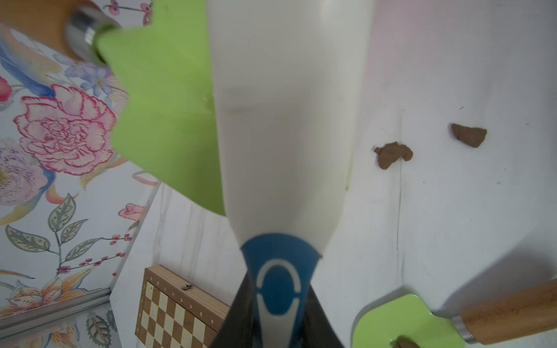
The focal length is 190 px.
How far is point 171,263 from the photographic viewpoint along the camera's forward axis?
39.9 cm

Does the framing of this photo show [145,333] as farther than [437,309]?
Yes

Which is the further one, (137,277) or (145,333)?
(137,277)

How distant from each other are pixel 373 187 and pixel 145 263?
50.8 cm

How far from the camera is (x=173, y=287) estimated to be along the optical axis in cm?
34.1

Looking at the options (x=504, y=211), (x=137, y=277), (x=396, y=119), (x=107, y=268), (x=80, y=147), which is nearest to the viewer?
(x=504, y=211)

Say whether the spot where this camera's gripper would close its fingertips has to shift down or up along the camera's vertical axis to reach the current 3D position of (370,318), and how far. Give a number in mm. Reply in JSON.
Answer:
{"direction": "down", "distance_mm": 94}

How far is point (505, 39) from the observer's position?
17.5 cm

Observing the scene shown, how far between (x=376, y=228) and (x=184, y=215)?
1.130 ft

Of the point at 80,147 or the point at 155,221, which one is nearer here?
the point at 80,147

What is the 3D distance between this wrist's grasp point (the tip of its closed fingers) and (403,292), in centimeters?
17.2

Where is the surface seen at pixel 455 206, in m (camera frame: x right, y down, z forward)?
(0.166, 0.032, 0.180)

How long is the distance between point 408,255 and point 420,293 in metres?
0.032

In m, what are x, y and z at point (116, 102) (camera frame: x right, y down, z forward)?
(-0.300, -0.119, 0.368)

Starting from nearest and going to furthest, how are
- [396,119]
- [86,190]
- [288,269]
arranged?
[288,269]
[396,119]
[86,190]

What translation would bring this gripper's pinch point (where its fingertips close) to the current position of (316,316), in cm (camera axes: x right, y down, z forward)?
(1.2, -1.0, -3.8)

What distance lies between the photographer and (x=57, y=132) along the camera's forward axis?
335 millimetres

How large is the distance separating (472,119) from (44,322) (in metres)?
0.870

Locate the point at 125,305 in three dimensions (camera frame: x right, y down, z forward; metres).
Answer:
(-0.368, 0.311, 0.477)

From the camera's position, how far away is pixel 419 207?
19.4 cm

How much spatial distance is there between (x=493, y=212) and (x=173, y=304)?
0.438 meters

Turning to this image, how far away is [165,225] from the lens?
42.7cm

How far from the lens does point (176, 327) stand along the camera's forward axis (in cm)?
32.3

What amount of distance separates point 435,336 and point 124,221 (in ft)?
2.014

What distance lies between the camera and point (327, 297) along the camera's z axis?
0.230 m

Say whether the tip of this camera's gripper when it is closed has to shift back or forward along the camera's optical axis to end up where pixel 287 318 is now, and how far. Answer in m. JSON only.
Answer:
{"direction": "back", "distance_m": 0.039}

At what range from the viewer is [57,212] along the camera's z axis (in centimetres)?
39.1
